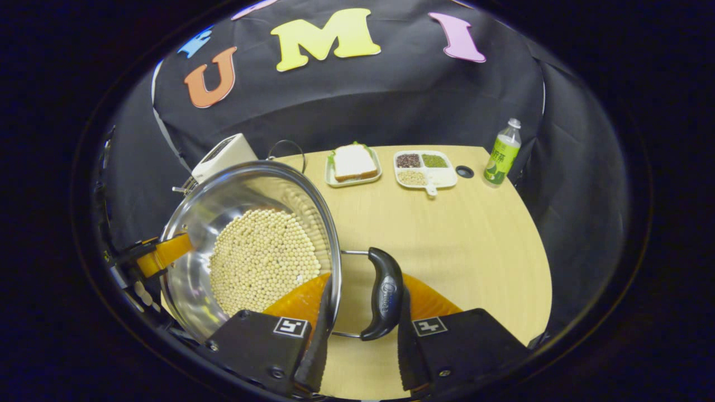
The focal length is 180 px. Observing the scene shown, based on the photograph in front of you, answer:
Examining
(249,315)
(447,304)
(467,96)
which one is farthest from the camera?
(467,96)

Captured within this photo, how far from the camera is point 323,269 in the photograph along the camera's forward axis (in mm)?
169

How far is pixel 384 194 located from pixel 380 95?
1.317 ft

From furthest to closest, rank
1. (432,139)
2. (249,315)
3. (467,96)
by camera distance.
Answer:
1. (432,139)
2. (467,96)
3. (249,315)

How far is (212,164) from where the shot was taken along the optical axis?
0.357 meters

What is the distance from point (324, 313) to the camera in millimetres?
82

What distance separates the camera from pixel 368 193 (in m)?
0.433

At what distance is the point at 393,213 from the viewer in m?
0.386

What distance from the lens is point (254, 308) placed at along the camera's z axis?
0.149 meters

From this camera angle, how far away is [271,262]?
0.187m

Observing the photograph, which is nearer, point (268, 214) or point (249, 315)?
point (249, 315)

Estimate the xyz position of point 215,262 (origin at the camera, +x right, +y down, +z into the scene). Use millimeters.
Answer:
(-212, 95, 189)

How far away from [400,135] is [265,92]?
0.552 meters

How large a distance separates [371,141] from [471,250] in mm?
558

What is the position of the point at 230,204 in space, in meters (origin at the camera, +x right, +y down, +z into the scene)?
(-0.188, -0.001, 0.216)

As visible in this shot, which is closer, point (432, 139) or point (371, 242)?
point (371, 242)

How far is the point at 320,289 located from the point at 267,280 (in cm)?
10.7

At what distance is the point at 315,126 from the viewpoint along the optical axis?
605 mm

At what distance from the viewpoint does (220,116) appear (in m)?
0.472

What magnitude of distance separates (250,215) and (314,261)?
0.414 ft

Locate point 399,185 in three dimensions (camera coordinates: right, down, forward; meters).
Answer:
(0.101, -0.058, 0.437)

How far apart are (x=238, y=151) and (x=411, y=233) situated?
0.574 meters

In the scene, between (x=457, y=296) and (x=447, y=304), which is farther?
(x=457, y=296)
